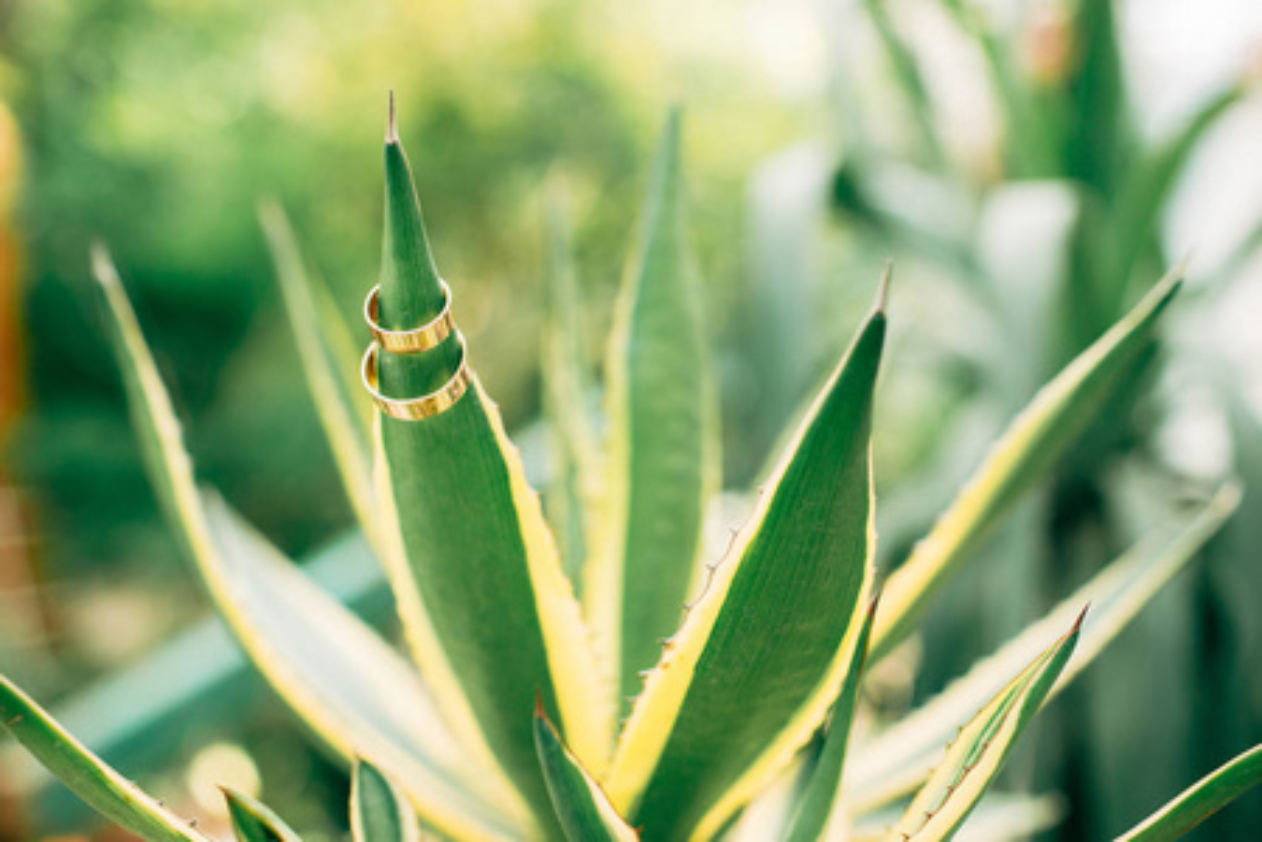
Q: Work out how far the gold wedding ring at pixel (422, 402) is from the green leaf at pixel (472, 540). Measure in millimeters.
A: 40 mm
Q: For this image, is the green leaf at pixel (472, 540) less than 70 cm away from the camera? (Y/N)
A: Y
